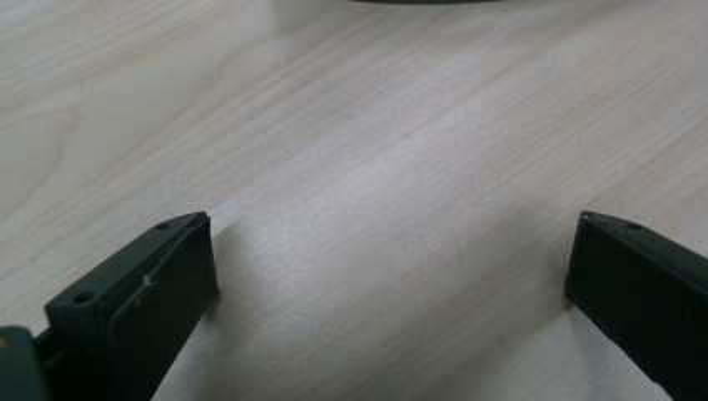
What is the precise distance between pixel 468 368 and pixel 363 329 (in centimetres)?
2.9

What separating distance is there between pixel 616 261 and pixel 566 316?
0.030m

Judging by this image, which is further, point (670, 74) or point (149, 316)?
point (670, 74)

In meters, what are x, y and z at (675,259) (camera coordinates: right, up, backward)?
(0.057, -0.010, -0.063)

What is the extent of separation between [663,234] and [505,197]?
0.150 feet

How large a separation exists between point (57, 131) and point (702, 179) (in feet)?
0.630

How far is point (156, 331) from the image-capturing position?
63mm

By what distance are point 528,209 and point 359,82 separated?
6.3cm

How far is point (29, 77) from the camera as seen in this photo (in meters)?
0.112

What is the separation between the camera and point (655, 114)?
0.112 metres

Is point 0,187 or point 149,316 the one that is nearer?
point 149,316

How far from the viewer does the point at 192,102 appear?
0.362 feet

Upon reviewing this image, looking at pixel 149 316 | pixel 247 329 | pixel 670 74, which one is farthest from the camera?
pixel 670 74

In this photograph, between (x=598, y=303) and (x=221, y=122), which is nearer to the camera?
(x=598, y=303)

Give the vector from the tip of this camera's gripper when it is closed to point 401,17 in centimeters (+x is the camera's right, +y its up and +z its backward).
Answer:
(0.6, 6.8, -0.5)

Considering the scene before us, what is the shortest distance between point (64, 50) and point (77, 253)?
0.217 feet

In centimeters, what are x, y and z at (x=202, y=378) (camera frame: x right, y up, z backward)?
(-3.8, -4.5, -9.1)

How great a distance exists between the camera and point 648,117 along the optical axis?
111 mm

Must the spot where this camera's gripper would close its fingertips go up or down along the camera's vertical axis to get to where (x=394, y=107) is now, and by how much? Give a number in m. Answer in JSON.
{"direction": "up", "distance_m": 0.036}

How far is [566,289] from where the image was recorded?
9.7cm

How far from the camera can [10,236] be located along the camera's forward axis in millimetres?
99

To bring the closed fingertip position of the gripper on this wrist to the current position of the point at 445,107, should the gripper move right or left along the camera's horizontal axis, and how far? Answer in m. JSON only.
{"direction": "right", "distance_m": 0.018}

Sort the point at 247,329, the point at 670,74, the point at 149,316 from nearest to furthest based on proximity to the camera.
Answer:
1. the point at 149,316
2. the point at 247,329
3. the point at 670,74

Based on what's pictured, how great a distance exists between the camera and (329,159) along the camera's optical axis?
10.6 cm

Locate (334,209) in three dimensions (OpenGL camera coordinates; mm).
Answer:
(-6, -2, -103)

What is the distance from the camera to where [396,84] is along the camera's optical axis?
4.44 inches

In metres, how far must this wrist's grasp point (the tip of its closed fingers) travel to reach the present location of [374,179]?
0.016
